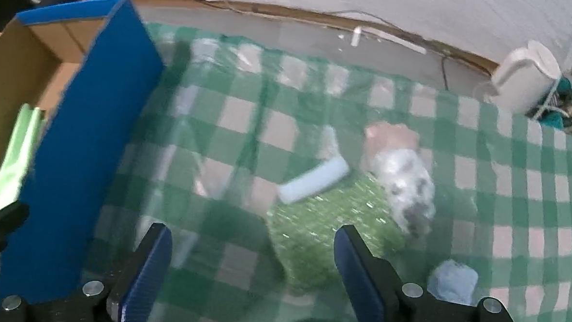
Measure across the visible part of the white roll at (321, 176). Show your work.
Physical span ≈ 7.0 cm
Edges: (279, 200), (347, 163)
Apparent span = sqrt((347 - 279)^2 + (200 - 163)^2) = 77 px
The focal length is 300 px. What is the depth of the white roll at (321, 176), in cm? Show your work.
Depth = focal length * physical span / apparent span = 300 * 7.0 / 77 = 27.3 cm
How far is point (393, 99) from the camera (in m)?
0.28
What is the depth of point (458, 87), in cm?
70.5
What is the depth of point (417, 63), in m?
0.75
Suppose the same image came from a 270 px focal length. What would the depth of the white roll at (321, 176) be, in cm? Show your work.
Depth = focal length * physical span / apparent span = 270 * 7.0 / 77 = 24.5 cm
